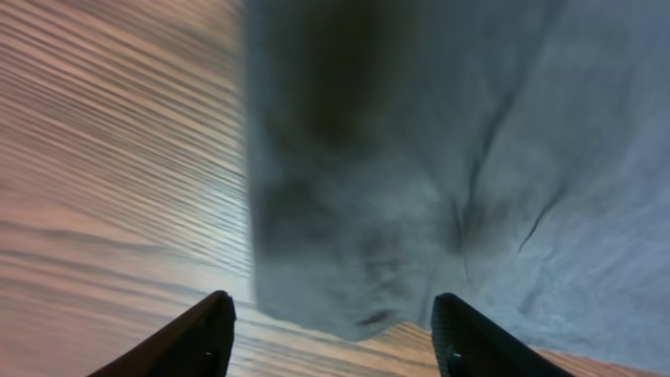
Quick one: lateral offset from the jaws to the grey cloth seen at [459, 118]? No need to be exact. right by 4 centimetres
Give me the range from the camera to the grey cloth seen at [459, 118]. No need to be exact. 12 centimetres
For the gripper to line up with the grey cloth seen at [459, 118], what vertical move in the end effector's frame is needed? No need to be exact. up by 4 centimetres
